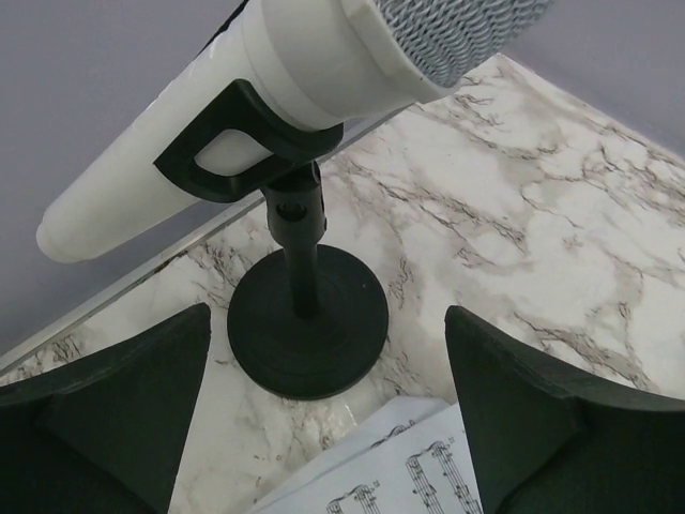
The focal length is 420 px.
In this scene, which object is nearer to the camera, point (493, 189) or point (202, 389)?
point (202, 389)

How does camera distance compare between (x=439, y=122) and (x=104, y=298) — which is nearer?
(x=104, y=298)

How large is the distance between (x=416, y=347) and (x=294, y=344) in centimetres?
8.4

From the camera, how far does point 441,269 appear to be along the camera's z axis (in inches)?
12.54

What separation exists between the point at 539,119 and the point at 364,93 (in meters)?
0.360

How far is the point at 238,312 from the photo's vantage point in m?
0.288

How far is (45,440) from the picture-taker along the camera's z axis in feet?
0.221

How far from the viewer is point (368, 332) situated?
0.282 m

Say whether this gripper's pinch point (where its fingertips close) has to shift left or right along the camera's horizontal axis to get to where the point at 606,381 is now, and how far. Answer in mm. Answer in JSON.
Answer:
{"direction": "right", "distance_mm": 59}

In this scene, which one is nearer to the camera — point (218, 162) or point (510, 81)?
point (218, 162)

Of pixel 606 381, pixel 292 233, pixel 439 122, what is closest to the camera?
pixel 606 381

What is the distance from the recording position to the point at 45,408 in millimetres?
67

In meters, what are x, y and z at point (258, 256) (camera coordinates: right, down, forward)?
(-0.068, -0.005, 0.325)

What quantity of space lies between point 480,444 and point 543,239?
25.7cm

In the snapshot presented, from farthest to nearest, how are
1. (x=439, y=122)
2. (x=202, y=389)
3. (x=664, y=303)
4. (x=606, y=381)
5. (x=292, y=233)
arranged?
(x=439, y=122), (x=664, y=303), (x=202, y=389), (x=292, y=233), (x=606, y=381)

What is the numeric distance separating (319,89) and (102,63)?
0.694ft

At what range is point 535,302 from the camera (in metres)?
0.305

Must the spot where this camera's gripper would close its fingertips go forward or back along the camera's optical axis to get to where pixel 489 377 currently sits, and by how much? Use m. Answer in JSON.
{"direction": "back", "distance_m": 0.044}

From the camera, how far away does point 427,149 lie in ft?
1.227

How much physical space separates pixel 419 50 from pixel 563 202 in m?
0.312

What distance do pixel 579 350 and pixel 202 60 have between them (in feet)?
0.957

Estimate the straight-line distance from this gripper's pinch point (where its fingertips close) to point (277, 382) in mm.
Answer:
136

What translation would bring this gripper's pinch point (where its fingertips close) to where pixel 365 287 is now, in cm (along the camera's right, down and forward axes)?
(2.0, -0.1, 14.7)

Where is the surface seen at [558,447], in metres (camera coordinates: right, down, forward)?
(0.037, 0.032, 0.072)

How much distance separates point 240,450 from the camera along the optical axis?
0.261 m

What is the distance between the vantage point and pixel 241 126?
105mm

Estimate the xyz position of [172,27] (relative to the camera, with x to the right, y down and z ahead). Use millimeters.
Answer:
(-105, -143, 253)
